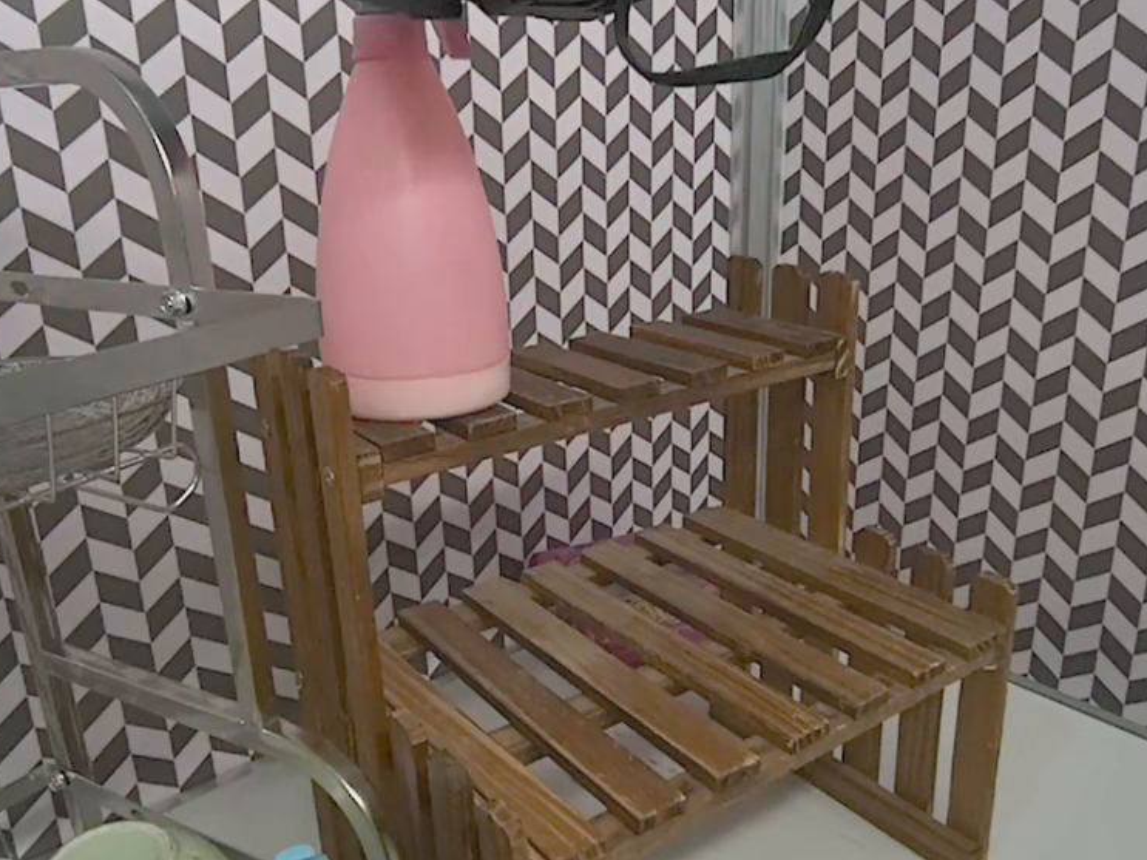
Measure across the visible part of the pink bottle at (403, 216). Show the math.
True span ~ 6.7 cm
Opposite edges: (318, 224), (490, 208)
Span in the image = sqrt((490 - 318)**2 + (224 - 208)**2) = 173 px
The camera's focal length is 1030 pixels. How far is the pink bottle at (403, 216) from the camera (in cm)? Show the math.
Distance = focal length * true span / span in the image = 1030 * 6.7 / 173 = 39.9 cm
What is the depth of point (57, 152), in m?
0.583
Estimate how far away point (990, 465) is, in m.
0.809
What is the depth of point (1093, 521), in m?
0.756
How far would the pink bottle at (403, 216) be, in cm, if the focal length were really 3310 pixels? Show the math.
Distance = focal length * true span / span in the image = 3310 * 6.7 / 173 = 128.2 cm
